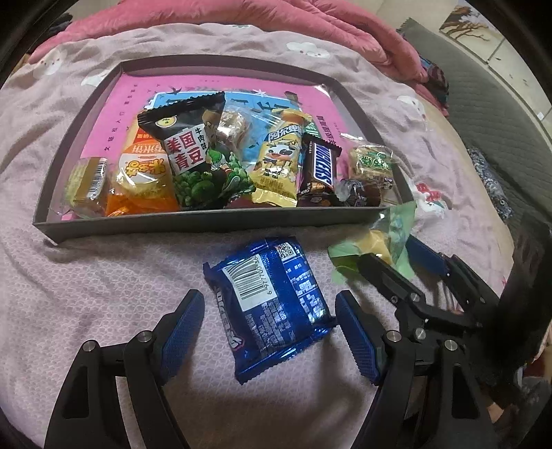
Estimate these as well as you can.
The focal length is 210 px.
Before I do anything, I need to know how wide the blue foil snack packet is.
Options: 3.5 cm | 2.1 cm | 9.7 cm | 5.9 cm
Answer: 5.9 cm
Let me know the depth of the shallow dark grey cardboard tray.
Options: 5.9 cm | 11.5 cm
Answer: 11.5 cm
